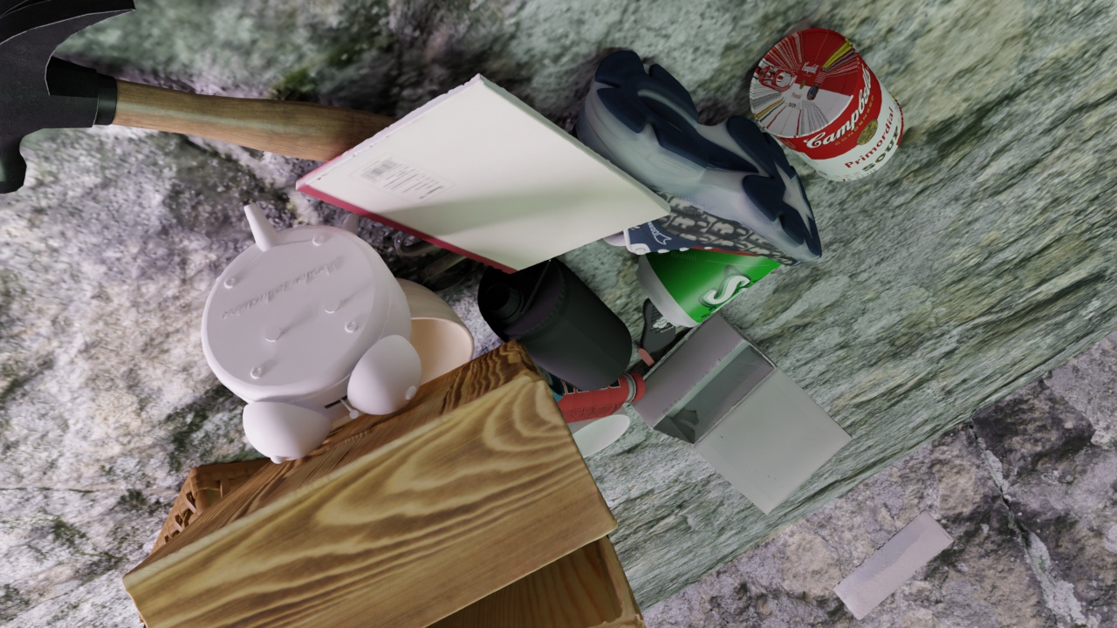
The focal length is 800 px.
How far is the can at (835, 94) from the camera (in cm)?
65.0
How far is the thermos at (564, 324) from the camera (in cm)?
73.2
